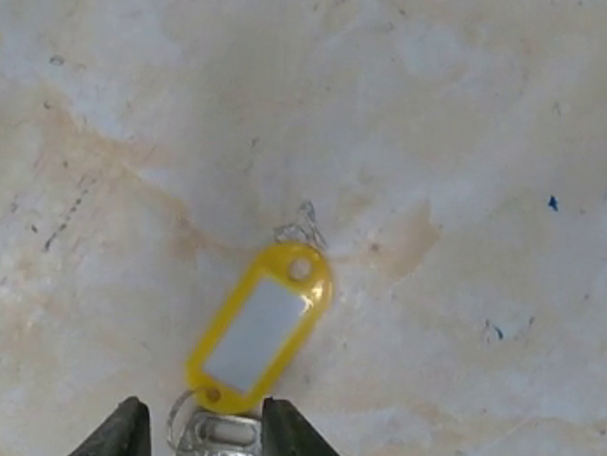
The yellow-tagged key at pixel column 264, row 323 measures 0.02 m across.
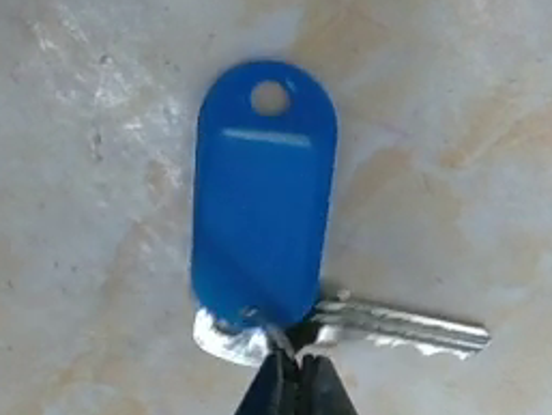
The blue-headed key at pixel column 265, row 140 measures 0.02 m across.
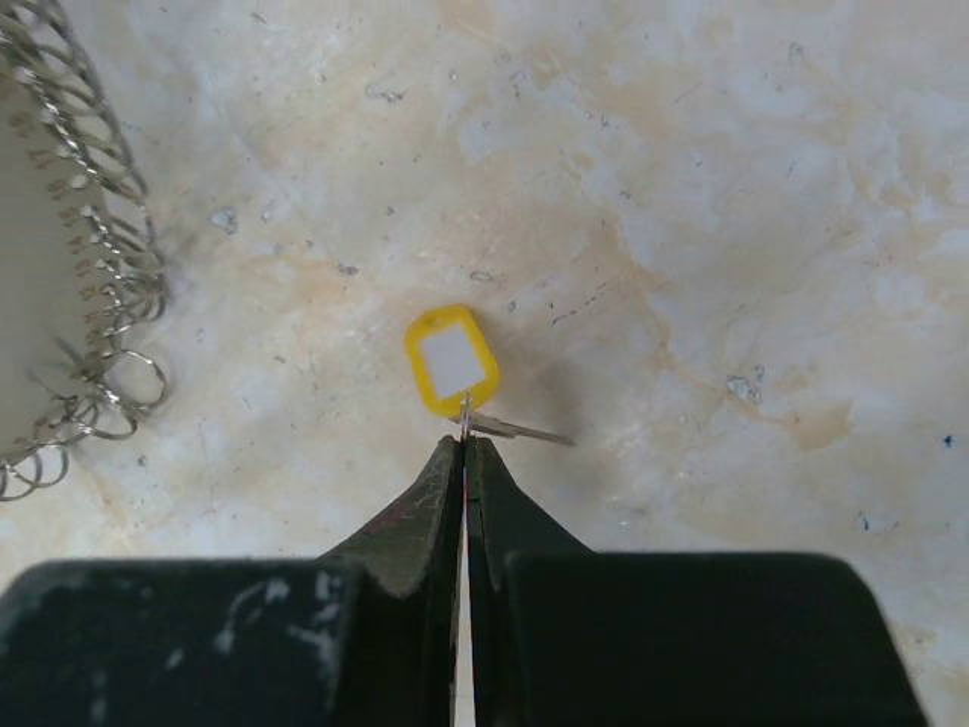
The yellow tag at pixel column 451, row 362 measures 0.02 m across.
